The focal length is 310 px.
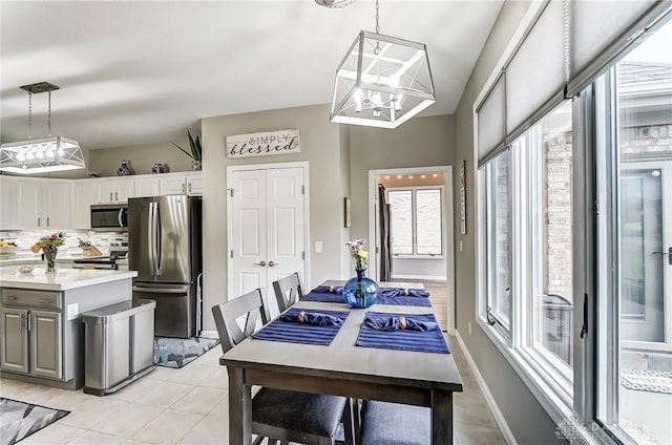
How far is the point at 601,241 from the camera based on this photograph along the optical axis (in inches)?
41.9

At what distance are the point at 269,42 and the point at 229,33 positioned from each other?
0.92 ft

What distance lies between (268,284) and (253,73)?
7.54 feet

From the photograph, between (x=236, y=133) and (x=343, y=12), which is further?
(x=236, y=133)

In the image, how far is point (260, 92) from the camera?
3.23 meters

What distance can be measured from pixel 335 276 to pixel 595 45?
2934 millimetres

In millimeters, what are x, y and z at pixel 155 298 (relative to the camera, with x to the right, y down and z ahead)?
(-2258, 954, 3898)

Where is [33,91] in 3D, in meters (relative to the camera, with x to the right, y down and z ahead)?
(-2.93, -1.27, 3.01)

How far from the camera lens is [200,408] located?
2.32m

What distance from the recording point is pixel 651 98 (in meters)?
0.91

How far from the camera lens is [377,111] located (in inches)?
71.5

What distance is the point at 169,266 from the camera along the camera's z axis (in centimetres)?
385

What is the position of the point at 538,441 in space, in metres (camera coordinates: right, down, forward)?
(0.94, 1.02, 1.45)

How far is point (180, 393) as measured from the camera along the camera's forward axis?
101 inches

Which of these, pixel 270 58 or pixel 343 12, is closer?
pixel 343 12

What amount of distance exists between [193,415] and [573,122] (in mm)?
2814

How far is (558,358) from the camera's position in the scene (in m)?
1.49

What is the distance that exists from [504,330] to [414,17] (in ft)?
7.06

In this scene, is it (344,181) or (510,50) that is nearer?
(510,50)

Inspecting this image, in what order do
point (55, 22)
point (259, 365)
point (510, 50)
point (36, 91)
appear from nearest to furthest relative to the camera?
point (259, 365) < point (510, 50) < point (55, 22) < point (36, 91)

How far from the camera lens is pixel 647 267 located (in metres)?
0.93

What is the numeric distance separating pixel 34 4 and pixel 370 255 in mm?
3637

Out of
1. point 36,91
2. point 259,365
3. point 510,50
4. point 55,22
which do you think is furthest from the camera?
point 36,91
